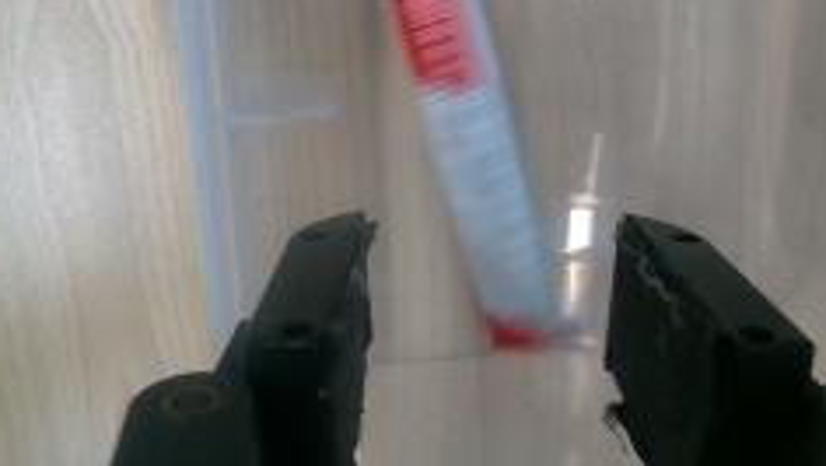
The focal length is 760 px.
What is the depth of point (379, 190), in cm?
22.8
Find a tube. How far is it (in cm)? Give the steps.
Location: (470, 124)
Endpoints: (431, 142), (512, 118)
Size in pixels = √((512 − 431)² + (142 − 118)²) = 84 px
True size ≈ 2.4 cm
Distance = focal length × true size ÷ size in pixels = 760 × 2.4 ÷ 84 = 21.7 cm
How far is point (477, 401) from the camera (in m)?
0.254
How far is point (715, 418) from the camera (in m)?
0.076
